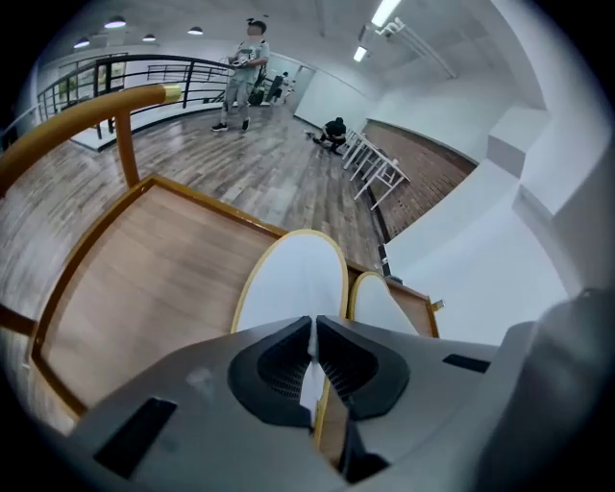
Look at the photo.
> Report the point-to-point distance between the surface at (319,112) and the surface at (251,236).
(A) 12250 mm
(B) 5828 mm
B
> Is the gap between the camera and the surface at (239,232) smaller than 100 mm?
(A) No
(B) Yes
A
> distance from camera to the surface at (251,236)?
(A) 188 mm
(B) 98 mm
A
